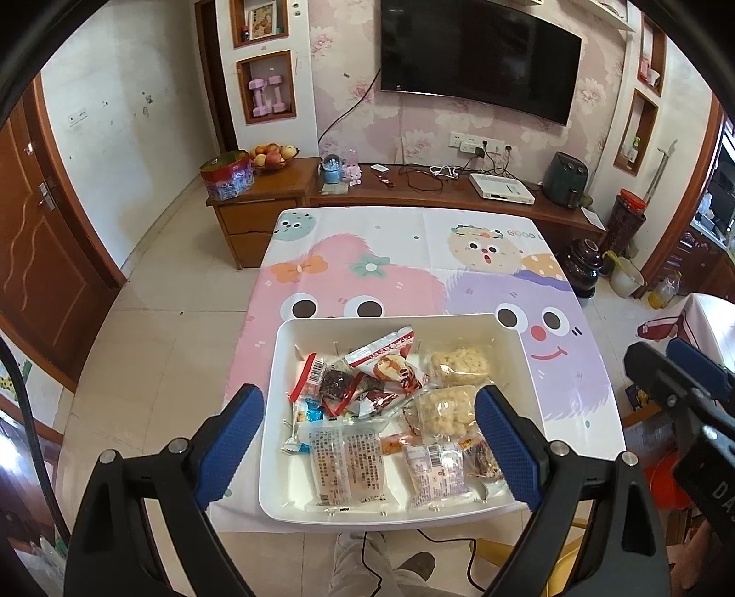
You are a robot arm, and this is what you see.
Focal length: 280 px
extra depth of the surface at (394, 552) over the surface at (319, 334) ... 29.6 cm
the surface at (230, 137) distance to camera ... 231.8 cm
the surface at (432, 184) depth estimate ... 132.9 cm
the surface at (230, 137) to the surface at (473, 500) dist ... 329.4 cm
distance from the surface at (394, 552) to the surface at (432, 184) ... 160.6 cm
